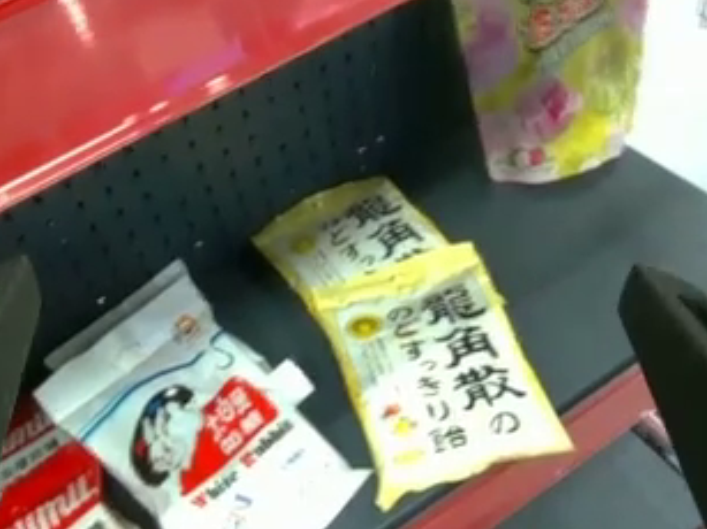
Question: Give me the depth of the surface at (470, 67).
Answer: I'd estimate 64 centimeters.

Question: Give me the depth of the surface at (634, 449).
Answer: I'd estimate 93 centimeters.

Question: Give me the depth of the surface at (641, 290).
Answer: I'd estimate 12 centimeters.

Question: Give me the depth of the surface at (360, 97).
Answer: I'd estimate 66 centimeters.

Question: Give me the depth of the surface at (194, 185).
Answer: I'd estimate 62 centimeters.

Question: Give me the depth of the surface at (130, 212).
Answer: I'd estimate 60 centimeters.

